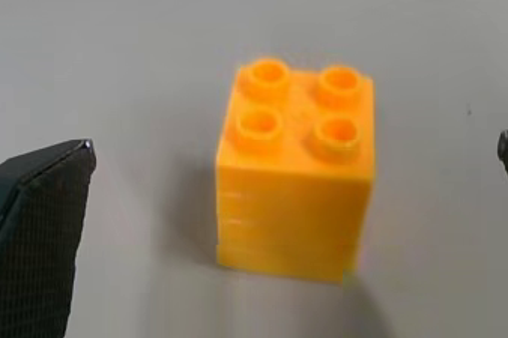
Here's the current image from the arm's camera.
Point to a cube, then give the depth in meters. Write 'not visible' for anything that's not in the picture.
(295, 169), 0.115 m
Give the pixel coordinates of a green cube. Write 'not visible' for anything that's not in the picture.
not visible
